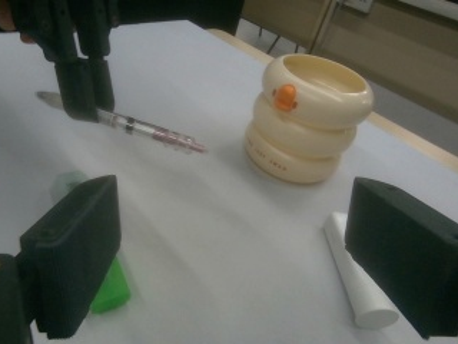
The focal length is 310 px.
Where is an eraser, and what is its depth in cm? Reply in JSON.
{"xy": [375, 311], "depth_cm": 19.5}
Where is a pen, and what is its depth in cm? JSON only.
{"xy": [172, 139], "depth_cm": 21.6}
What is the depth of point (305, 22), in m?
1.60
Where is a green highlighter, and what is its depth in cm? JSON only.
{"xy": [112, 297], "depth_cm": 18.0}
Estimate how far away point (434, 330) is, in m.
0.07
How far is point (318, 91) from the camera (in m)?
0.25
